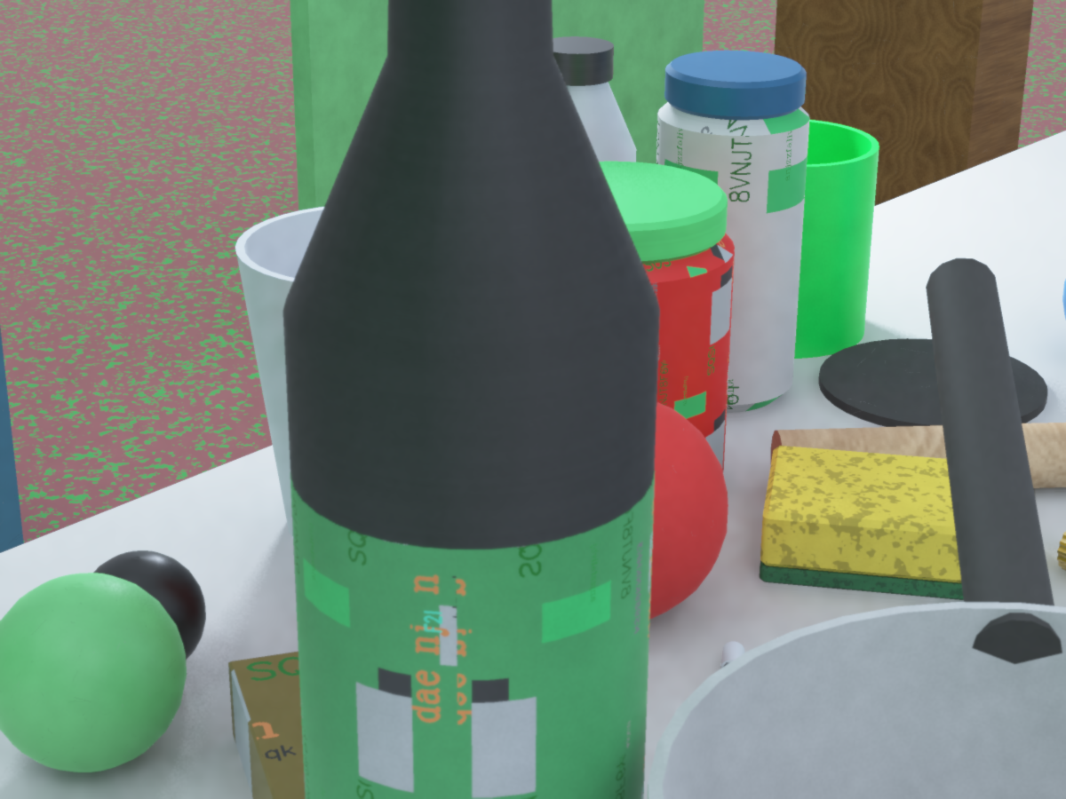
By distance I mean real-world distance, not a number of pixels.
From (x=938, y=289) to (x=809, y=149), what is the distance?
308mm

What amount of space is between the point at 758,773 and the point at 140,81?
3.667 metres

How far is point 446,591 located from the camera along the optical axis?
1.259 feet

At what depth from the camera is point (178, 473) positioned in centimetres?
229.8

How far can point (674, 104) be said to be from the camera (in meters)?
0.772

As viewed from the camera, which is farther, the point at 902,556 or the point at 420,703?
the point at 902,556

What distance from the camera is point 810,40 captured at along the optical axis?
2332 millimetres

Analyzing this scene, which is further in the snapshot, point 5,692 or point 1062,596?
point 1062,596

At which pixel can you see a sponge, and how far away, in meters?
(860, 523), 0.665 meters

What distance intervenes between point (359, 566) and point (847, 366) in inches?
19.37

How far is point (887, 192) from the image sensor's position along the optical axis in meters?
2.321

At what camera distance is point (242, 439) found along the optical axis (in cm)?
238.6

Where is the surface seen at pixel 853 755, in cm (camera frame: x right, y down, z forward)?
(7.8, 8.6, 48.0)

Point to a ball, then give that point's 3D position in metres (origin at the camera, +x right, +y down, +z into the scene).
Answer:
[88,672], at (-0.122, 0.075, 0.542)

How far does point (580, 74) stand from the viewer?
787 millimetres

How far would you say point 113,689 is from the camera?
0.544 metres

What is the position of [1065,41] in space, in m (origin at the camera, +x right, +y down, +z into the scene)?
(1.166, -0.785, 4.331)

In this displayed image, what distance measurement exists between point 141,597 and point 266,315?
0.422 ft

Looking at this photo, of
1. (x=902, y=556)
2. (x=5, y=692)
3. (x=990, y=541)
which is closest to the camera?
(x=990, y=541)
